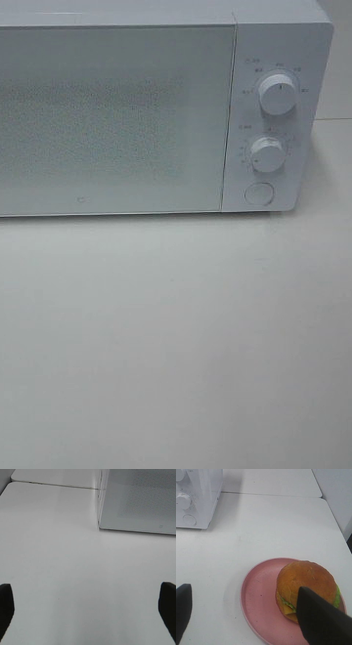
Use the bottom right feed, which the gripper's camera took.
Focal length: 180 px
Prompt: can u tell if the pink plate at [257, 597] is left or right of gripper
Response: The pink plate at [257, 597]? right.

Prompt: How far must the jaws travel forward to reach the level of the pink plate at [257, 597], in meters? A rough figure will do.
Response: 0.22 metres forward.

